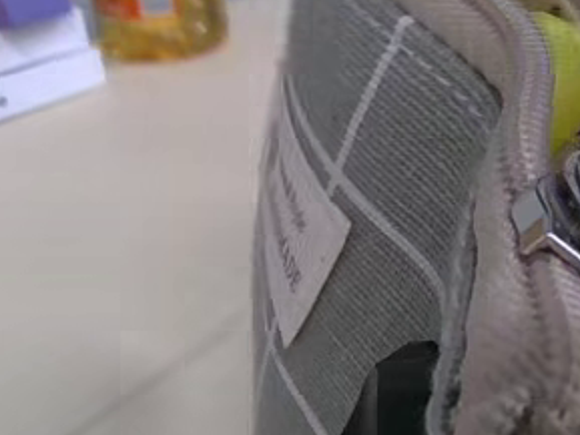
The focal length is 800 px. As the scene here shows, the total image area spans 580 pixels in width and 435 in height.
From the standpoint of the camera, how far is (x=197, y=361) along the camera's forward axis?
0.28m

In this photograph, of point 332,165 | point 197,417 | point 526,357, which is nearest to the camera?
point 526,357

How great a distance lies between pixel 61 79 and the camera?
1.826ft

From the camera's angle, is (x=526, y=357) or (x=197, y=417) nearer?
(x=526, y=357)

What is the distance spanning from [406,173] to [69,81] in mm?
490

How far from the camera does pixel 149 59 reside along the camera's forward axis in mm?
623

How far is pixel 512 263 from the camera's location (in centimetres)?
6.7

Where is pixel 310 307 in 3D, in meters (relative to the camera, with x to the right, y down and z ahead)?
(0.003, 0.014, 0.125)

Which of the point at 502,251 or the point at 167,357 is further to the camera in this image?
the point at 167,357

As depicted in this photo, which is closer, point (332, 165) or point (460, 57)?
point (460, 57)

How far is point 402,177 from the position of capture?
0.354ft

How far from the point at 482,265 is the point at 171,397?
211 millimetres

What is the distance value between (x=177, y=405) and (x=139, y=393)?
0.02 m

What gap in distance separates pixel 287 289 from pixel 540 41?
2.43 inches

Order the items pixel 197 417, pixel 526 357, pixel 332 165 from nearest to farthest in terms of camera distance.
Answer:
pixel 526 357 → pixel 332 165 → pixel 197 417

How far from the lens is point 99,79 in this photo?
1.895 feet

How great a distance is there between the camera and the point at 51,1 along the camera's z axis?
535 millimetres

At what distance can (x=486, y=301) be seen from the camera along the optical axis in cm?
6.5

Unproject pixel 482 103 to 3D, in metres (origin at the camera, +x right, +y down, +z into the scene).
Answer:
(0.023, -0.014, 0.096)

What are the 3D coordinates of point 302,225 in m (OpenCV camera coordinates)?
(0.002, 0.001, 0.132)

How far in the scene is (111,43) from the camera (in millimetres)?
626
